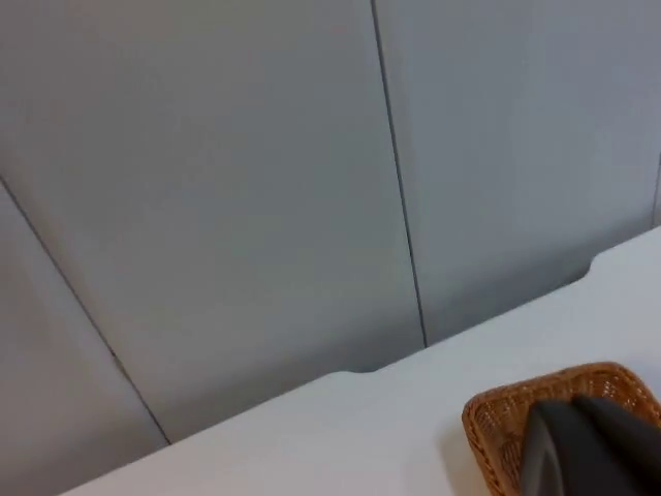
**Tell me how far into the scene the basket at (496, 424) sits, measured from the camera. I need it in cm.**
70.9 cm.

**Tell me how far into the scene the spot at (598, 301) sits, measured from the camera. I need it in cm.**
86.9 cm.

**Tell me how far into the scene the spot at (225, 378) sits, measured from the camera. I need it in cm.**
82.8 cm.

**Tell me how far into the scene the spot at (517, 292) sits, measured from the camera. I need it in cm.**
96.9 cm.

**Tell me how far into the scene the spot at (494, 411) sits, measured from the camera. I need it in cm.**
70.7 cm.

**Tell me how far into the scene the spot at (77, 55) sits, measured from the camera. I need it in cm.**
54.3 cm.

